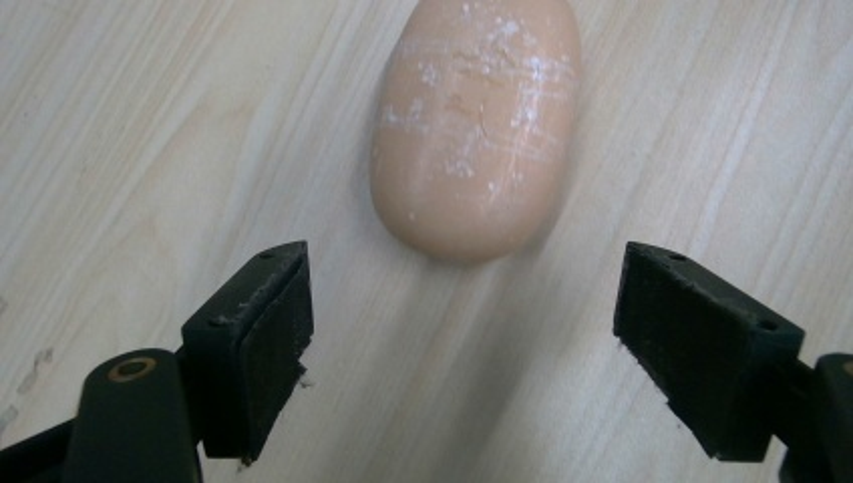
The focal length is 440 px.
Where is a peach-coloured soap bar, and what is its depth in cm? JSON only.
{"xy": [475, 115], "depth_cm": 12.5}
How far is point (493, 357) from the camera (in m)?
0.141
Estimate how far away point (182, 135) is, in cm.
15.8
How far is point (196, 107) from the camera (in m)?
0.159
